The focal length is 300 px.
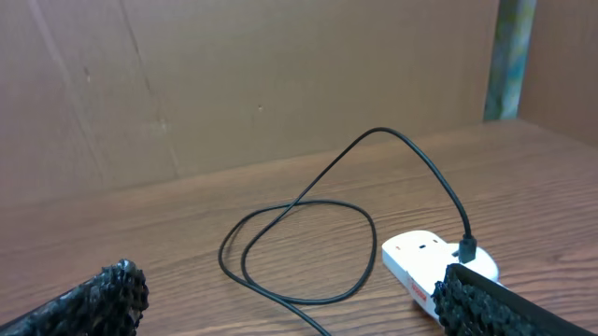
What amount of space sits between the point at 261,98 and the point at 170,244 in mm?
310

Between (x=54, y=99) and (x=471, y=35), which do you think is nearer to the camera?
(x=54, y=99)

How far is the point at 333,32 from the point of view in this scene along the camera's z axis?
1.814 feet

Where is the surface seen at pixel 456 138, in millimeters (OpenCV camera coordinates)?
(318, -55, 598)

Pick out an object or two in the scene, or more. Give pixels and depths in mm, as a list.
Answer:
- socket (425, 263): 260 mm

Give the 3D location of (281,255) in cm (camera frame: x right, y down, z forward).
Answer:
(-1.8, 10.9, 37.2)

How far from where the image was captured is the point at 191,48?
1.768ft

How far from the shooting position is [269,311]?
11.85 inches

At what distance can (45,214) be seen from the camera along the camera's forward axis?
1.863ft

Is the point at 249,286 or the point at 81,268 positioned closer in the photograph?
the point at 249,286

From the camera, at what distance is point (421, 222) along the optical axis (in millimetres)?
388

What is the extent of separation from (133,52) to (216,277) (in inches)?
16.70

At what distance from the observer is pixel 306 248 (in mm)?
377

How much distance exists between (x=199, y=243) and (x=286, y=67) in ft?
1.141

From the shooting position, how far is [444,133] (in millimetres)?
635

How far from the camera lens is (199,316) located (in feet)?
1.009

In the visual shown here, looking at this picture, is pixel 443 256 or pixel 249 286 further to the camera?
pixel 249 286

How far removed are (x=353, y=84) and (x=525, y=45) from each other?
0.354 meters
